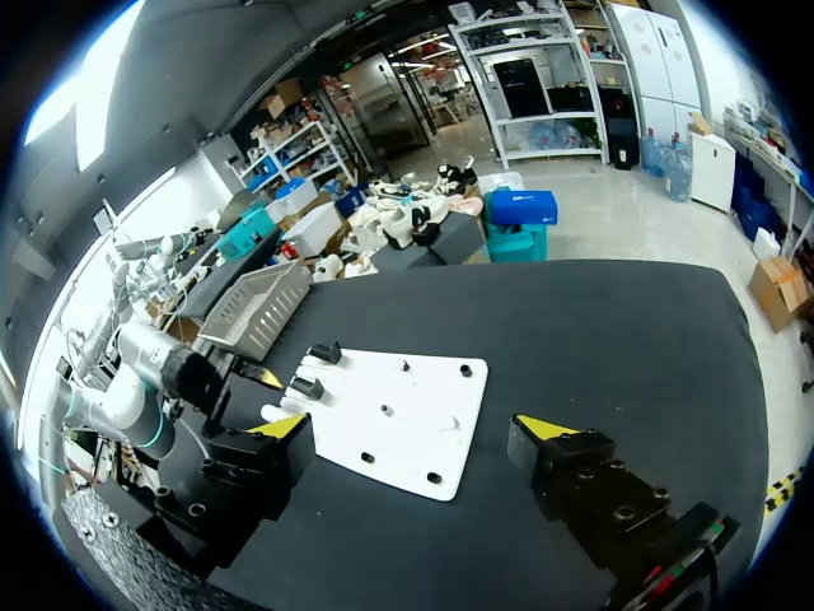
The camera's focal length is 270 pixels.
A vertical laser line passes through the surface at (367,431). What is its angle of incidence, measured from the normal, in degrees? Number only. 0
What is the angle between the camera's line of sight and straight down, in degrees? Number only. 51
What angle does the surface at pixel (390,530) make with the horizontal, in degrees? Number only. 0
